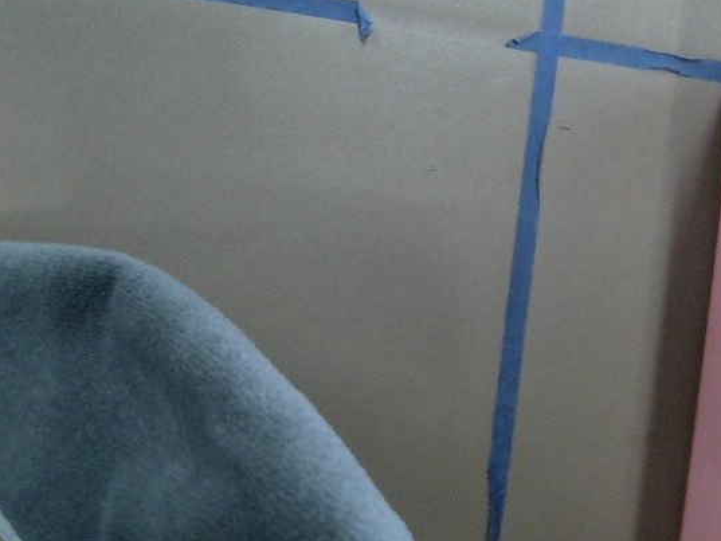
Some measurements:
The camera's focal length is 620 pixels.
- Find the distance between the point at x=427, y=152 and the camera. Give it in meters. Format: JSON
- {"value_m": 0.276}
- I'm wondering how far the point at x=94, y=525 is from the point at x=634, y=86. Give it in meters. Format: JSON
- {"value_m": 0.287}
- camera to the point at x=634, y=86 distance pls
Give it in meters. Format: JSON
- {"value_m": 0.288}
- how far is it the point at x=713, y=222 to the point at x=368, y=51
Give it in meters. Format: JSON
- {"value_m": 0.175}
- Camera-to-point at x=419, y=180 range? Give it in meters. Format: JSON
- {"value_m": 0.275}
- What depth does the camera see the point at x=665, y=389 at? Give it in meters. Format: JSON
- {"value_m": 0.283}
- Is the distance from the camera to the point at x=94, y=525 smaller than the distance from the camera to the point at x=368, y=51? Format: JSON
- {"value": true}
